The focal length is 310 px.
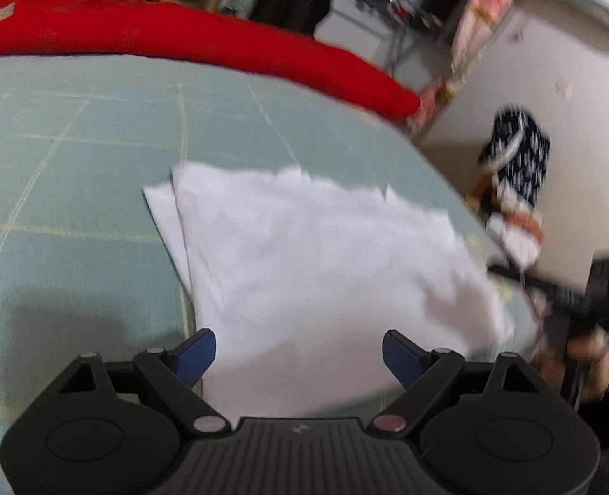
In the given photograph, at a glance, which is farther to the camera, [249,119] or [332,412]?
[249,119]

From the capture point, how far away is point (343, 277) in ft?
0.868

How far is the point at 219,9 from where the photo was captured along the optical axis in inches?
54.49

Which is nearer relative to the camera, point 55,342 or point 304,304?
point 55,342

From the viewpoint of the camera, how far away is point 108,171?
215mm

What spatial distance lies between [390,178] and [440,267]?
21.4cm

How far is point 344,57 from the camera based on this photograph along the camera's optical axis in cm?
83.5

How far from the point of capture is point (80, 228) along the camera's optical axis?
0.169 metres

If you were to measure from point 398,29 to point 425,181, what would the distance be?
238.0 centimetres

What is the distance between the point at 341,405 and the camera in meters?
0.176

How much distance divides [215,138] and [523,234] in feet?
4.098

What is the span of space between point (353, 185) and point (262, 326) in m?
0.270

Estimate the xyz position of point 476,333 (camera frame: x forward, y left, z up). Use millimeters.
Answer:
(302, -195, -95)

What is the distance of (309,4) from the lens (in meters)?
1.194

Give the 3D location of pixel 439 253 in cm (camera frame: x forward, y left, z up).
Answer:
(37.2, -17.4, -0.6)

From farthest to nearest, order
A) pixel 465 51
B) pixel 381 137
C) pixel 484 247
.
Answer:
pixel 465 51 → pixel 381 137 → pixel 484 247

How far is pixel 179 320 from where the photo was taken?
166 mm

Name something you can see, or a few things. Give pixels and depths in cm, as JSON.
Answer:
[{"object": "white garment", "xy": [324, 264], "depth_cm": 26.4}]
